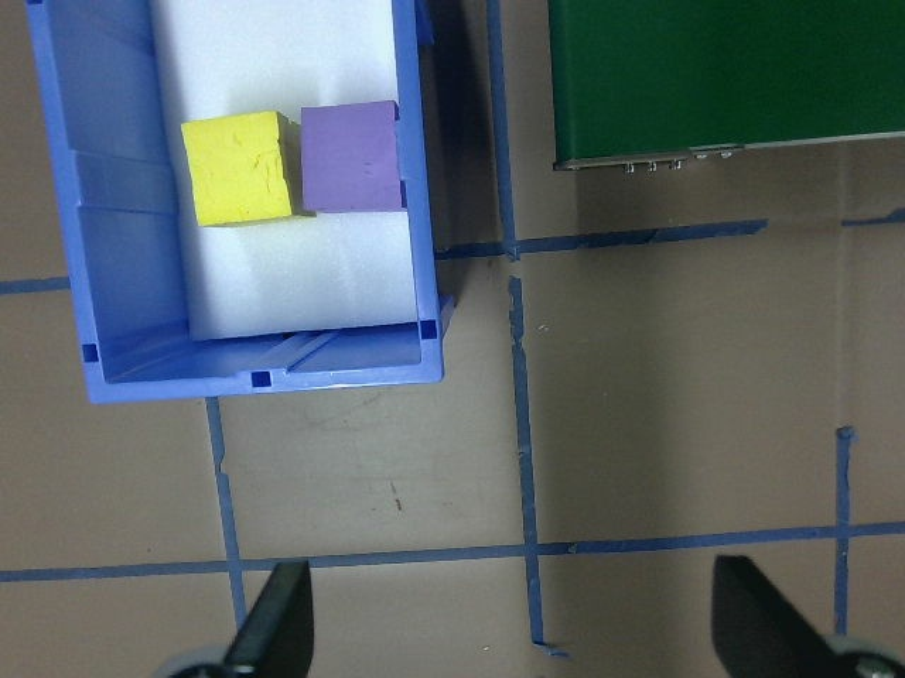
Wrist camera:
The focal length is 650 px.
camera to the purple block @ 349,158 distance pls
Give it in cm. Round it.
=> The purple block @ 349,158 sits about 38 cm away.
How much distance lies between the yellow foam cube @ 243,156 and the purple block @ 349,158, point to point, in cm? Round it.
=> The distance is about 6 cm.
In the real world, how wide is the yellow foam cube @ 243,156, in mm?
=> Maybe 64 mm.
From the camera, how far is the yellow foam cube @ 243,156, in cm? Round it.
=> It's 39 cm away.
